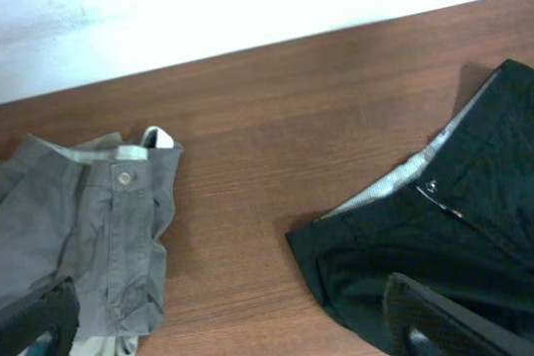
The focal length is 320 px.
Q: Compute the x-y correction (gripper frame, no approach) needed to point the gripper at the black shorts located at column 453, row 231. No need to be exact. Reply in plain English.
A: You'd move 29 cm right and 17 cm down.
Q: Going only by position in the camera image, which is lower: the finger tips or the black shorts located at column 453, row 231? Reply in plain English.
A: The finger tips are lower in the camera image.
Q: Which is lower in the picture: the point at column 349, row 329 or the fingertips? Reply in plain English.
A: The point at column 349, row 329 is lower in the picture.
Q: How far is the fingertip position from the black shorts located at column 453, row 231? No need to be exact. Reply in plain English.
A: Around 44 cm, I'd say.
